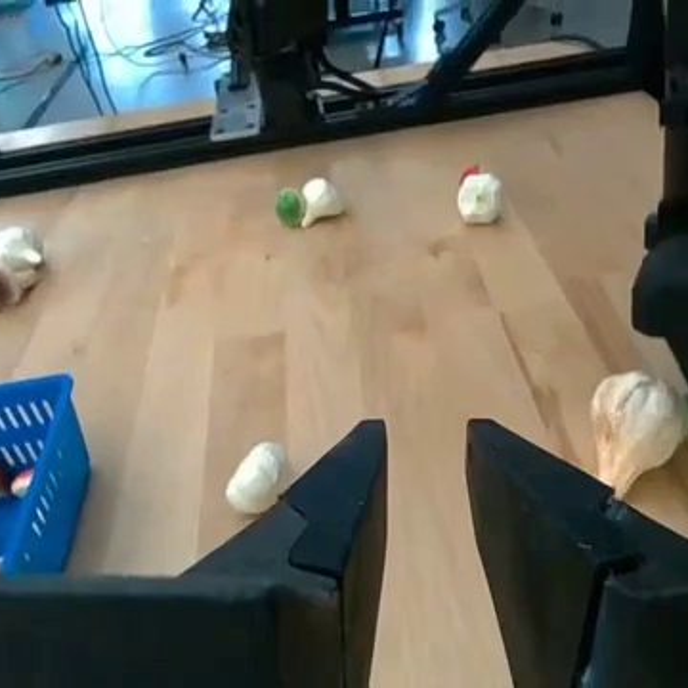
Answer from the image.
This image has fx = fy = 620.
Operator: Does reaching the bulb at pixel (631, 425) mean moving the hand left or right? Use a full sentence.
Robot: Aligning the TCP with the bulb at pixel (631, 425) requires a shift to the right.
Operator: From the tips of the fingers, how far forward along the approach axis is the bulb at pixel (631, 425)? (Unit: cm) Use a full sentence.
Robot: The bulb at pixel (631, 425) lies ahead of the gripper tips, along the gripper axis, by 16.1 centimeters.
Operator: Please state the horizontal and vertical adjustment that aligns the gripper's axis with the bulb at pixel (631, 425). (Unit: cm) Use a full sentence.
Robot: In the tool frame, pointing the fingers straight at the bulb at pixel (631, 425) calls for a shift of 11.0 centimeters to the right and 7.5 centimeters down.
